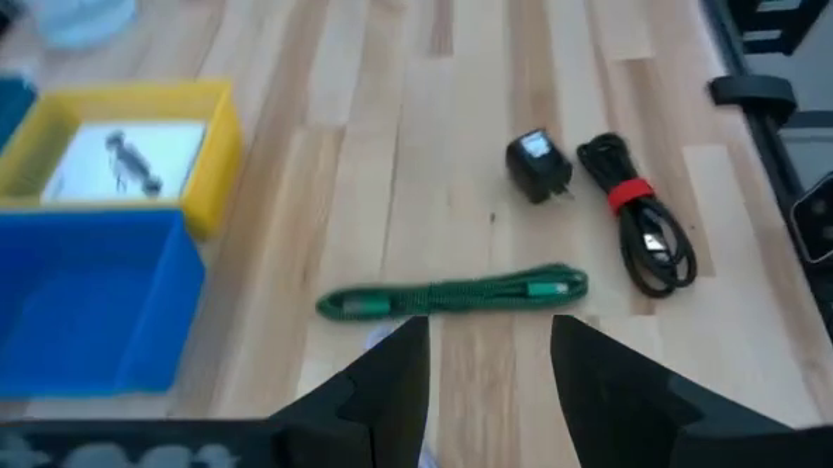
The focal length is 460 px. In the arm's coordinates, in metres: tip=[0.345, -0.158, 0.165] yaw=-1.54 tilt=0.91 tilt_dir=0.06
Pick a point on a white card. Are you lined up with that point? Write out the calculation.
White card: at (127, 162)
Going straight down, the gripper lands at: (483, 454)
Error right in the image ≈ -0.256 m
Error up in the image ≈ 0.194 m
Image right, in the arm's axes = (cos(yaw), sin(yaw)) = (cos(-1.54), sin(-1.54)) = (0.031, -1.000)
Image up, in the arm's axes = (-sin(yaw), cos(yaw)) = (1.000, 0.031)
Move = error right × image right + error up × image up = -0.256 × (0.031, -1.000) + 0.194 × (1.000, 0.031) = (0.186, 0.262) m
Target = tip + move = (0.345, -0.158) + (0.186, 0.262) = (0.531, 0.104) m
Length of the move = √(0.186² + 0.262²) = 0.321 m
Lined up (within 0.02 m)? 0.321 ≥ 0.02, so no
